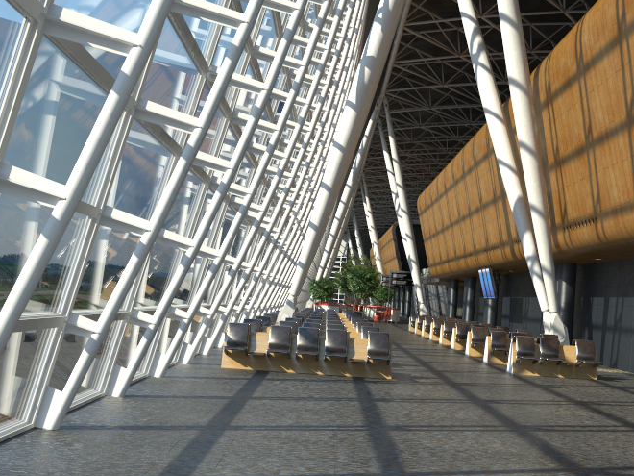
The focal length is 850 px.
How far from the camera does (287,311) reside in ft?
78.7

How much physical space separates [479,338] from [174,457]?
18975mm

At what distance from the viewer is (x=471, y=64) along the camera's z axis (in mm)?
57702

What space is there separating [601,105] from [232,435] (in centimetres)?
1307

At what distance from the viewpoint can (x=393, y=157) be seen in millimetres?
55292

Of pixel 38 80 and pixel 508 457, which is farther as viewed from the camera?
pixel 508 457

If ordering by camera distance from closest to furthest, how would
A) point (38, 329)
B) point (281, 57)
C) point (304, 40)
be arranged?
1. point (38, 329)
2. point (281, 57)
3. point (304, 40)

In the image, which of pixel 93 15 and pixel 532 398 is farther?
pixel 532 398

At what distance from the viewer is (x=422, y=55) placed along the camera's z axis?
54.6 metres

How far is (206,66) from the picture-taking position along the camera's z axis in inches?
433

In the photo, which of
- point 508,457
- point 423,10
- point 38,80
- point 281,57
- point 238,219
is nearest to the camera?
point 38,80

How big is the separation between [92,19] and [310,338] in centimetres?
1100

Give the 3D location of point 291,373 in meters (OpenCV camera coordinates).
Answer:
(-0.48, 2.55, 15.79)

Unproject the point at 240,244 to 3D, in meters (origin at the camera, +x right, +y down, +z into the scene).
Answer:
(-1.91, 0.18, 21.21)

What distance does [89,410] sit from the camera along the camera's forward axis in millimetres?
9623

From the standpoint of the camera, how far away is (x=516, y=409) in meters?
12.5

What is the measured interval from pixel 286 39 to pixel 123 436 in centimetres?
563

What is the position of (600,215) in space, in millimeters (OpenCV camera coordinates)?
(6528, -492, 19756)

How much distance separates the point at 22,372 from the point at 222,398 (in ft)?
13.6

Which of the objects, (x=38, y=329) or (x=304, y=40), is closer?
(x=38, y=329)

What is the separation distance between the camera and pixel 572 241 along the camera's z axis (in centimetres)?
2239

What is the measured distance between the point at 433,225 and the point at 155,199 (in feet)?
123

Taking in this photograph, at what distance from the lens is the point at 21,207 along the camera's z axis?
6.53 meters
